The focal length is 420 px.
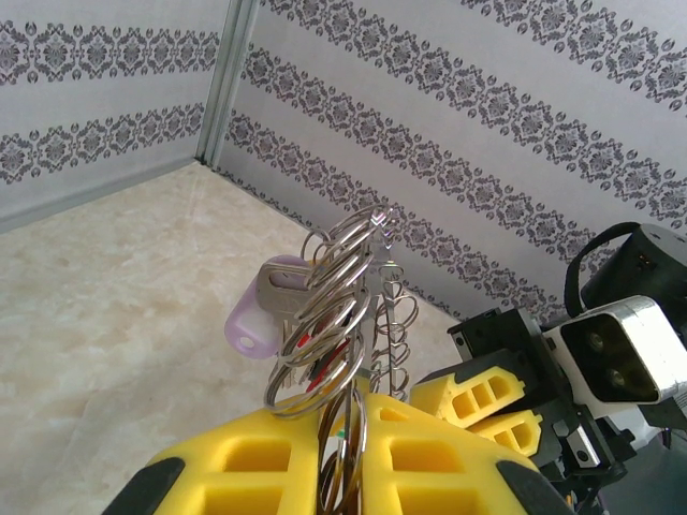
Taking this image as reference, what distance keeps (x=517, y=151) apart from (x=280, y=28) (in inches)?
18.42

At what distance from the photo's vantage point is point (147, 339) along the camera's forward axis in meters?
0.50

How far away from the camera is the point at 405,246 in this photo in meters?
0.84

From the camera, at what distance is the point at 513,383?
209 mm

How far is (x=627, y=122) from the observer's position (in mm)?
613

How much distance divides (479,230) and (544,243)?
0.366 ft

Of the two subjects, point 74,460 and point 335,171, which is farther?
point 335,171

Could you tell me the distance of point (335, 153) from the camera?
2.669 ft

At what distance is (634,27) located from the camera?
22.27 inches

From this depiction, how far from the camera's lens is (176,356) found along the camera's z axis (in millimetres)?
495

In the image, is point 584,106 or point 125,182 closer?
point 584,106

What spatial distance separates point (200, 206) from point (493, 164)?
50.9cm

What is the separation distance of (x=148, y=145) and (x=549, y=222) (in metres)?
0.71

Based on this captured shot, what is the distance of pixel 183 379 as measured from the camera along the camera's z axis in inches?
18.74

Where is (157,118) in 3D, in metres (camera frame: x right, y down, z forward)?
(-0.314, -0.250, 0.737)

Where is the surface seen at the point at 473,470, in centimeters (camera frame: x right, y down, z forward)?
(2.1, 3.2, 6.3)

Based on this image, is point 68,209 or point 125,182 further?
point 125,182

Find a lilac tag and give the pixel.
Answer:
(256,318)
